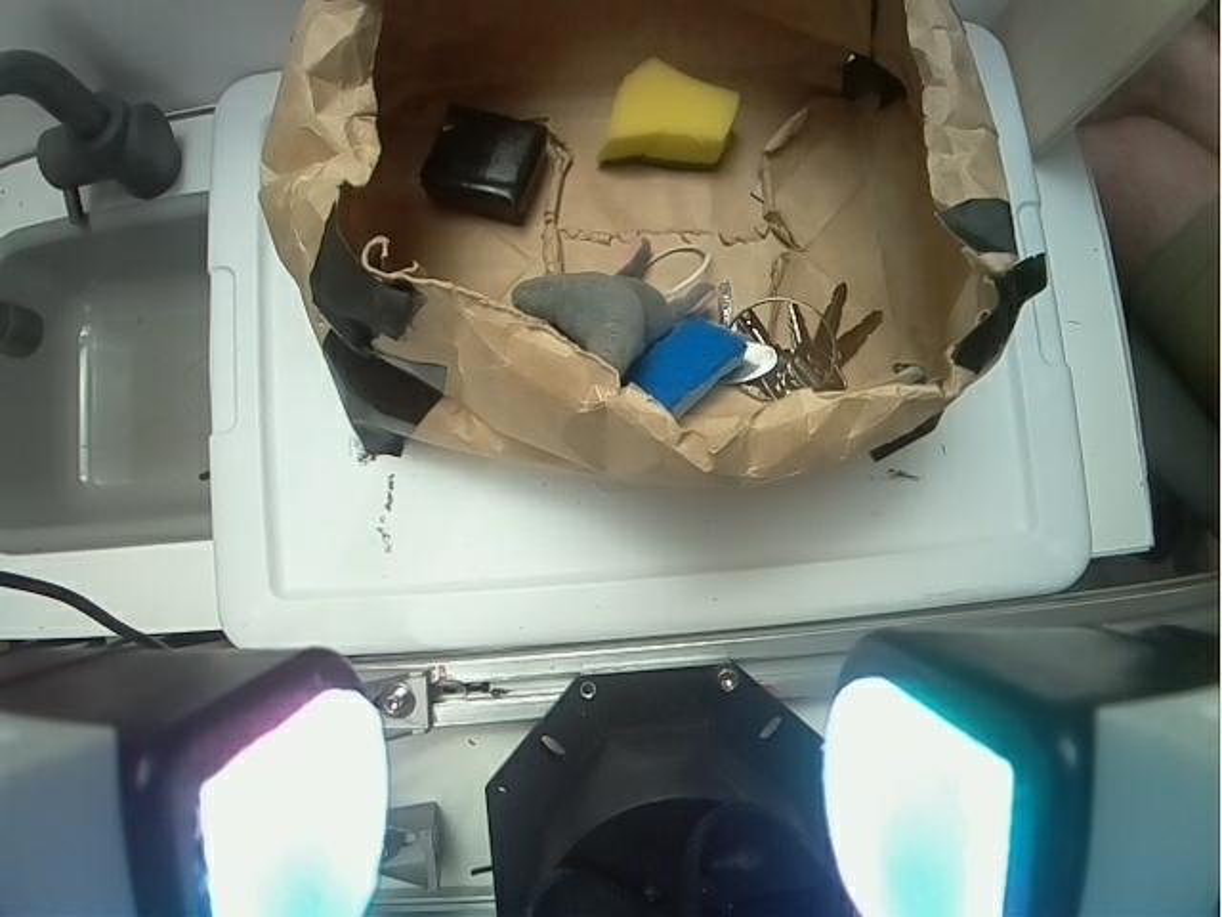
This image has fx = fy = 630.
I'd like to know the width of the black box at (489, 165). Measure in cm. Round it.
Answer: About 5 centimetres
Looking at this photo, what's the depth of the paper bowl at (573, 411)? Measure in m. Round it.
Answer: About 0.18 metres
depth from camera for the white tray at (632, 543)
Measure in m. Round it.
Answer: About 0.29 metres
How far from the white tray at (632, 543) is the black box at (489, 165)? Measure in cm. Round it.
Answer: About 18 centimetres
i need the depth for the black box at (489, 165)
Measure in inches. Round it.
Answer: About 11 inches
